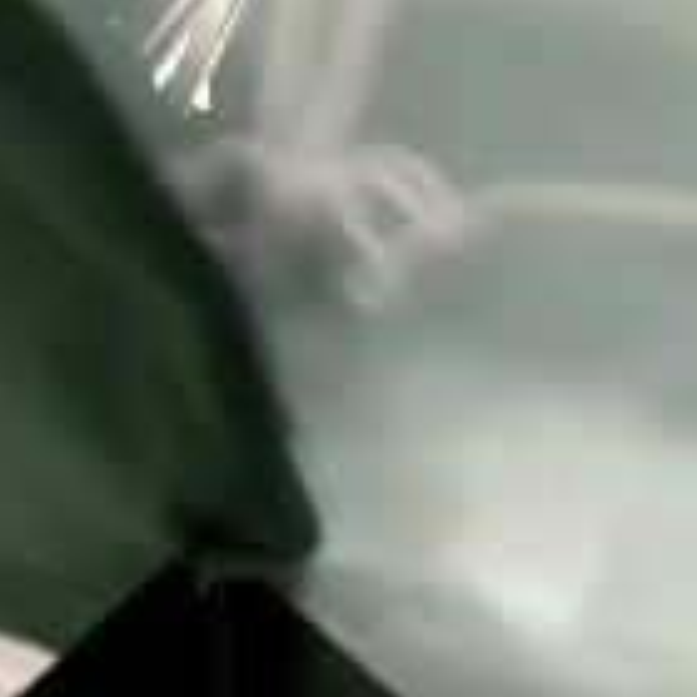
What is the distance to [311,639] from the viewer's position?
155 millimetres

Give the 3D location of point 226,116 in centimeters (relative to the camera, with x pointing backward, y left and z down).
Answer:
(-12.7, 1.4, -2.6)

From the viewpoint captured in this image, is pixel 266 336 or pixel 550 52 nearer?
pixel 550 52

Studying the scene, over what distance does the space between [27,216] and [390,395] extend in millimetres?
54

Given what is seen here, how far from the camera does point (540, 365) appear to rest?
0.469 feet

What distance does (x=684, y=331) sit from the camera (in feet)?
0.431

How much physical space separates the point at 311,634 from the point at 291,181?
0.209 feet

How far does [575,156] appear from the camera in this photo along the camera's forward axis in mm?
118

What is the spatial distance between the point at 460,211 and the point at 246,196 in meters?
0.026

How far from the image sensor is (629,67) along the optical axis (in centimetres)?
10.8

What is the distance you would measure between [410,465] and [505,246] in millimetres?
47

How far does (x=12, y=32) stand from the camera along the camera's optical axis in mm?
125

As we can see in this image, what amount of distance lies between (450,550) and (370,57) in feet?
0.290

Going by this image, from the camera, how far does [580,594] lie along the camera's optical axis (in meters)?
0.177

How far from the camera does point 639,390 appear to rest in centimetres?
14.1

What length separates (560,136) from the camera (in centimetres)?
11.6

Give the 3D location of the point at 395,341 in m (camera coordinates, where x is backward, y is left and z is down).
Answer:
(-0.147, -0.006, -0.001)

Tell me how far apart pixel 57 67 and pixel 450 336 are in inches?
2.25

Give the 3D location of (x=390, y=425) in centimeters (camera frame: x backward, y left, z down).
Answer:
(-16.1, -0.6, 1.1)
